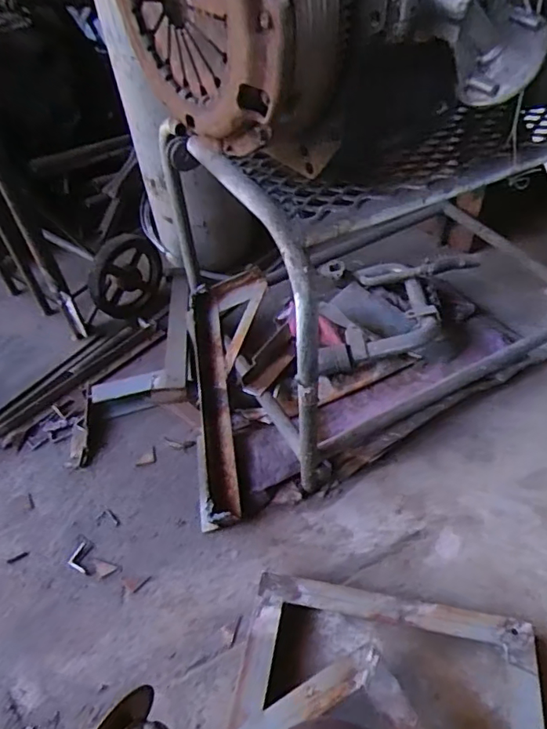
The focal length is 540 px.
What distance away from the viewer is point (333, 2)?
1.870ft

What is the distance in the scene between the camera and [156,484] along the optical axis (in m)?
0.960

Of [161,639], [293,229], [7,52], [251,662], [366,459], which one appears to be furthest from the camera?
[7,52]

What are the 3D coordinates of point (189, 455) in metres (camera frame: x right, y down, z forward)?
(-0.151, 0.162, 0.967)

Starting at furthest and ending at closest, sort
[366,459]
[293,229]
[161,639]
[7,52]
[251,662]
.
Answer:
[7,52] > [366,459] > [161,639] > [251,662] > [293,229]

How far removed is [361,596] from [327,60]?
66.9 centimetres

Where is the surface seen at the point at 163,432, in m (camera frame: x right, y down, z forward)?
(-0.209, 0.129, 1.027)

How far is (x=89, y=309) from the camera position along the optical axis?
118.8 centimetres

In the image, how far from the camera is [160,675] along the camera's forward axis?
0.746 meters

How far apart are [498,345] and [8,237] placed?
1.019 m

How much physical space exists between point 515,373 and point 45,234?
0.950 m

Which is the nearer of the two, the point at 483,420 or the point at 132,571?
the point at 132,571

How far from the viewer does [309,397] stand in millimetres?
719

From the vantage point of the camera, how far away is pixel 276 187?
0.586 m

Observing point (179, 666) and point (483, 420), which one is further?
point (483, 420)

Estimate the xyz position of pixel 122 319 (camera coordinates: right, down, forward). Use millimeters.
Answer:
(-345, -103, 1236)

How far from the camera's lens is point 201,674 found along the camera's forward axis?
2.419 feet

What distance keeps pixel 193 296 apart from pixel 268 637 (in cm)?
62.0

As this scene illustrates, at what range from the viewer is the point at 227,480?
35.13 inches

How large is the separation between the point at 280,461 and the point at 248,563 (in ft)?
0.573

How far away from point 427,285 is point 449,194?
472 millimetres

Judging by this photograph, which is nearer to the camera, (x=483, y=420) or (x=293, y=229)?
(x=293, y=229)

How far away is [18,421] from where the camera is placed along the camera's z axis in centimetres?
112.7
